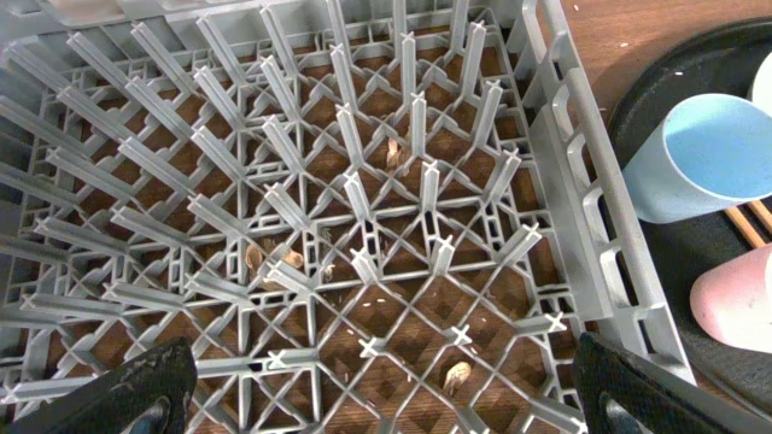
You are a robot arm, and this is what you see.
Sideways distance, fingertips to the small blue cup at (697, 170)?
Estimate: 24.1 cm to the right.
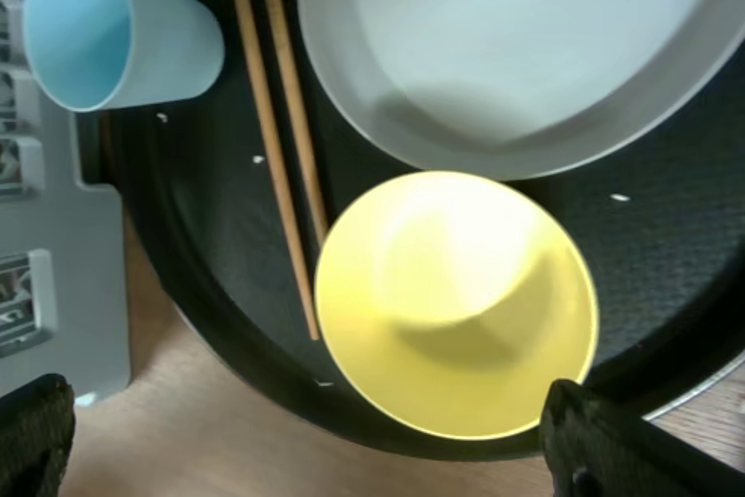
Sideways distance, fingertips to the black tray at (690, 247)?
Estimate: 16.2 cm to the right.
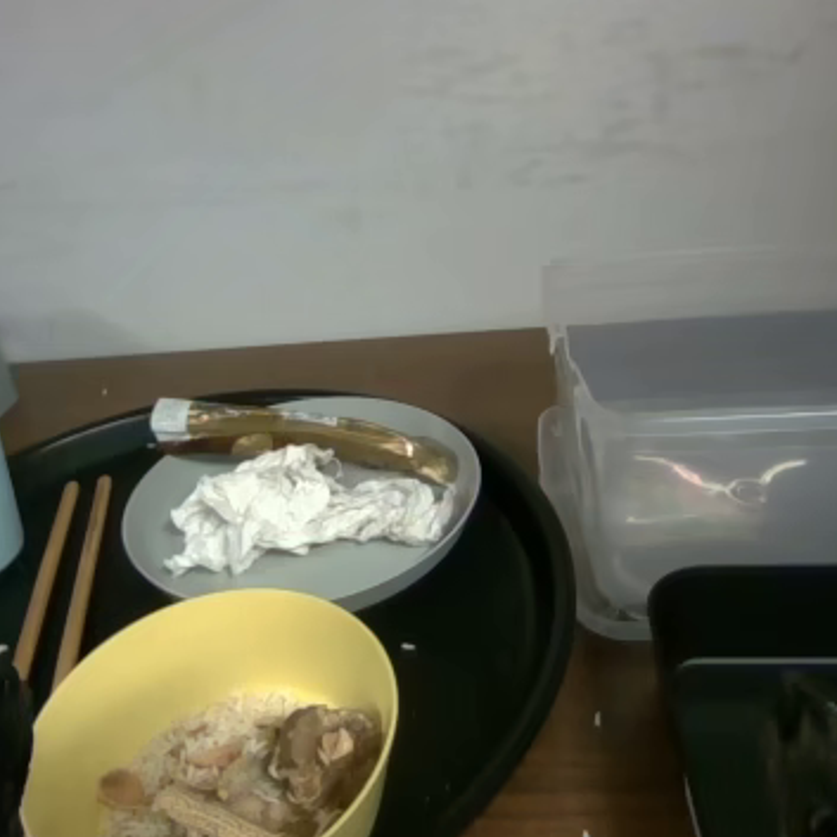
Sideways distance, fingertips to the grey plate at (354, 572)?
Estimate: 2.0 cm to the left.
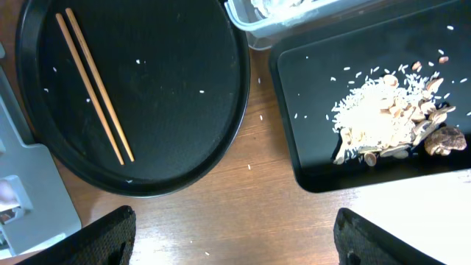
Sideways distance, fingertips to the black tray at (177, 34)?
Estimate: 7.8 cm to the left.
